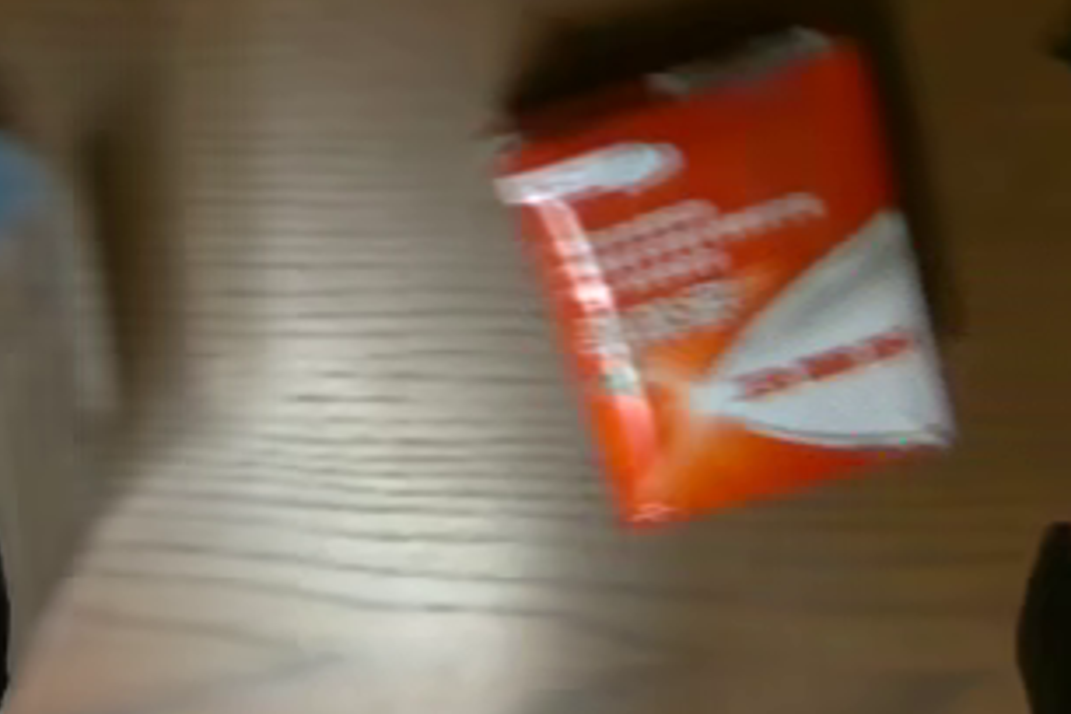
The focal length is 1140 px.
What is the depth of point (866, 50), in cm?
23.3
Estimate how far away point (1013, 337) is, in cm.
25.1
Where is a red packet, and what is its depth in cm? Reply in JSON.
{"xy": [698, 187], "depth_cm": 20.6}
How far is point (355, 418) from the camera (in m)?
0.263
